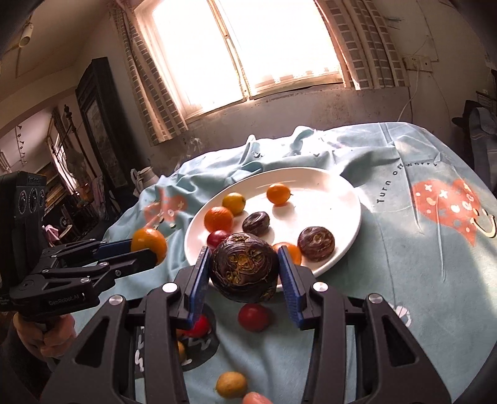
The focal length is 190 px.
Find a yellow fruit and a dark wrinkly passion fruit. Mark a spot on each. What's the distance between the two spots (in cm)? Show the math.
Yellow fruit: pixel (233, 201), depth: about 31.6 cm
Dark wrinkly passion fruit: pixel (244, 268), depth: about 10.4 cm
Offset in the image plane: about 4.5 cm
Depth offset = 31.6 - 10.4 = 21.2 cm
Distance = sqrt(offset in the image plane^2 + depth offset^2) = sqrt(4.5^2 + 21.2^2) = 21.7 cm
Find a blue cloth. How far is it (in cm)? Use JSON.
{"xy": [406, 216], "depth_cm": 18.2}
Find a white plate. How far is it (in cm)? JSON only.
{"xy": [323, 198], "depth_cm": 28.5}
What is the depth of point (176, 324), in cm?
6.2
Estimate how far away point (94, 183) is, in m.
1.597
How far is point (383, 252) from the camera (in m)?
0.164
